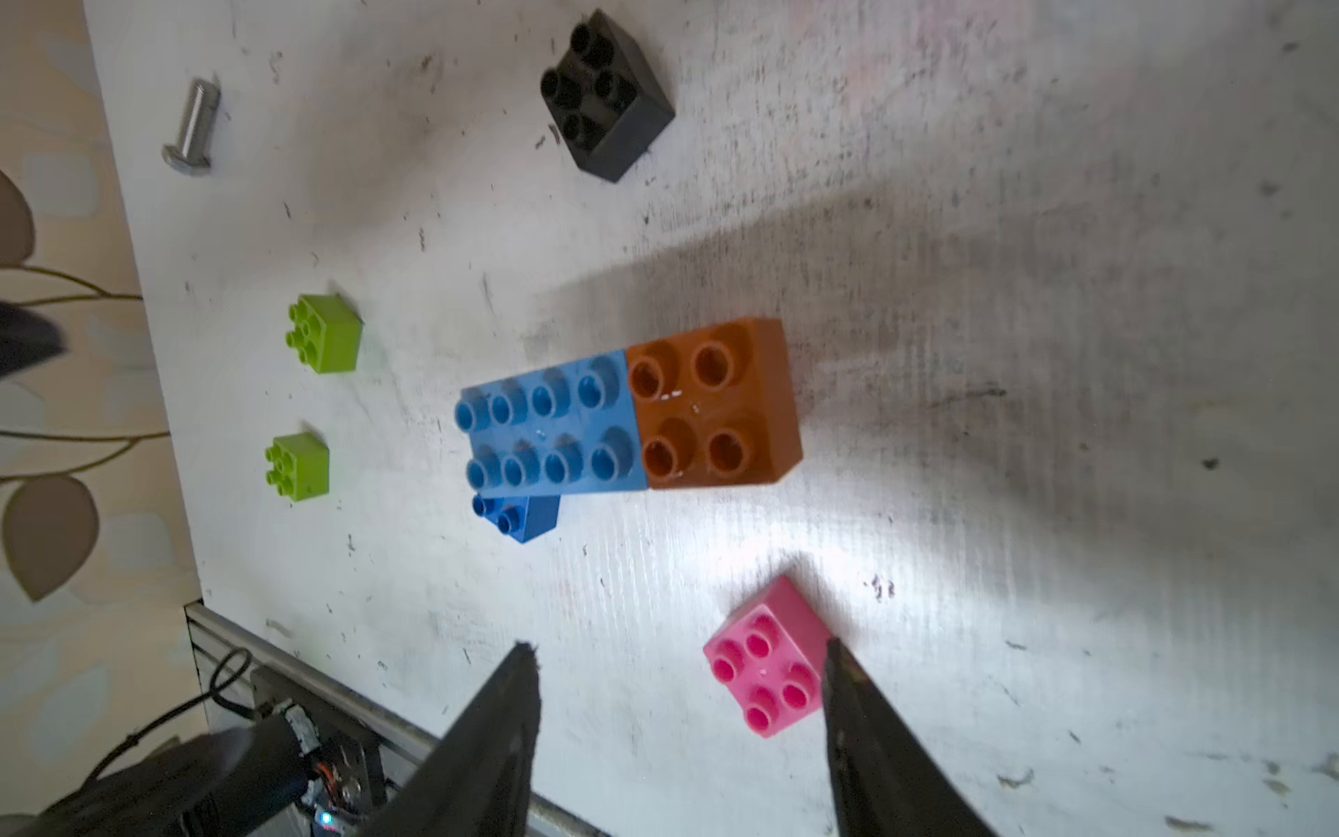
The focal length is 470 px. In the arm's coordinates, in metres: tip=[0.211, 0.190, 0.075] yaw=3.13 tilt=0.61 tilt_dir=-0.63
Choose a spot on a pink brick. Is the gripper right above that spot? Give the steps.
Pink brick: pixel (769, 646)
Going straight down, the gripper lands at: (790, 548)
Error right in the image: about 0.001 m
Error up in the image: about -0.020 m
Image right, in the arm's axes = (cos(yaw), sin(yaw)) = (cos(3.13), sin(3.13)) = (-1.000, 0.012)
Image up, in the arm's axes = (-sin(yaw), cos(yaw)) = (-0.012, -1.000)
Move = error right * image right + error up * image up = 0.001 * (-1.000, 0.012) + (-0.020) * (-0.012, -1.000) = (-0.001, 0.020) m
New position = tip + move = (0.211, 0.190) + (-0.001, 0.020) = (0.210, 0.210) m
Distance to move = sqrt((-0.001)^2 + 0.020^2) = 0.02002 m
Lined up (within 0.02 m)? 0.02002 >= 0.02, so no
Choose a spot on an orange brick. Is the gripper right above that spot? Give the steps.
Orange brick: pixel (708, 379)
Going straight down, the gripper lands at: (790, 548)
Error right in the image: about 0.000 m
Error up in the image: about 0.056 m
Image right, in the arm's axes = (cos(yaw), sin(yaw)) = (cos(3.13), sin(3.13)) = (-1.000, 0.012)
Image up, in the arm's axes = (-sin(yaw), cos(yaw)) = (-0.012, -1.000)
Move = error right * image right + error up * image up = 0.000 * (-1.000, 0.012) + 0.056 * (-0.012, -1.000) = (-0.001, -0.056) m
New position = tip + move = (0.211, 0.190) + (-0.001, -0.056) = (0.210, 0.134) m
Distance to move = sqrt((-0.001)^2 + (-0.056)^2) = 0.056 m
Lined up (within 0.02 m)? 0.056 >= 0.02, so no
